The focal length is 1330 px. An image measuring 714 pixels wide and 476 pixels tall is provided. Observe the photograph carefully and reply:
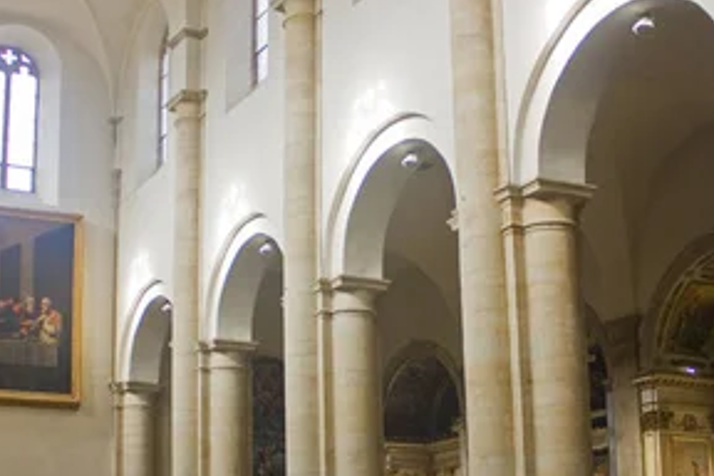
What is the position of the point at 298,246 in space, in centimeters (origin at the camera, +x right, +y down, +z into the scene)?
(-82, 12, 1859)

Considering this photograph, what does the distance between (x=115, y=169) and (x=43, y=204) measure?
67.3 inches

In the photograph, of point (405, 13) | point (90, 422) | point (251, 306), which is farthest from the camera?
point (90, 422)

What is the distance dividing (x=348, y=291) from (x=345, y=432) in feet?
6.37

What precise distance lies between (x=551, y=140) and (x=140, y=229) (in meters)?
13.7

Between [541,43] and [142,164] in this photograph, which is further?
[142,164]

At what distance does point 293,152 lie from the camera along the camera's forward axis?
61.9 feet

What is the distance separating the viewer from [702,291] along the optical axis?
22283 mm

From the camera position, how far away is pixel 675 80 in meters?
19.8

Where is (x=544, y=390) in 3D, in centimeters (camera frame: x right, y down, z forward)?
(195, 159, 1373)

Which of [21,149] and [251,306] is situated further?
[21,149]

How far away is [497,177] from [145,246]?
12.7 meters

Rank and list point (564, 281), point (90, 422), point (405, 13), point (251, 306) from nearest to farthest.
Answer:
point (564, 281) → point (405, 13) → point (251, 306) → point (90, 422)

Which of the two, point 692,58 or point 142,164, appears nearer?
point 692,58

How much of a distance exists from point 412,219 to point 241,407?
5407mm

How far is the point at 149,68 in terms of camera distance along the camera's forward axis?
27234mm

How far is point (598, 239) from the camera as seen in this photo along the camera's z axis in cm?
2277

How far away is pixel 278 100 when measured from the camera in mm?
20359

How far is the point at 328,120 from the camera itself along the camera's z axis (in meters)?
18.7

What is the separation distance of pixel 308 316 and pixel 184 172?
5.89 metres

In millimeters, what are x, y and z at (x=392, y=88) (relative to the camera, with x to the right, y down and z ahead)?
(458, -1909, 17114)

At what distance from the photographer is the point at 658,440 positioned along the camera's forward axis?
22.1 metres

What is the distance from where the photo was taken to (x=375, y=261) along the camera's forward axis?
18.1 metres
